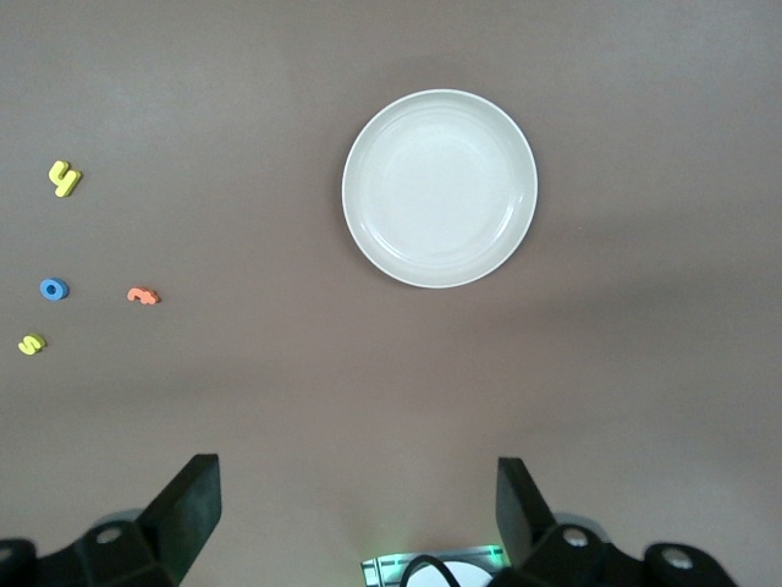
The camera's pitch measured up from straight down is 17°.
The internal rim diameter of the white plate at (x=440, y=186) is 7.4 inches.
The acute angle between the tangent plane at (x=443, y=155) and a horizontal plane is 1°.
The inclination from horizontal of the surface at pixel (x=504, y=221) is 23°.
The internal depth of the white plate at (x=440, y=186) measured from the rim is 0.7 inches.
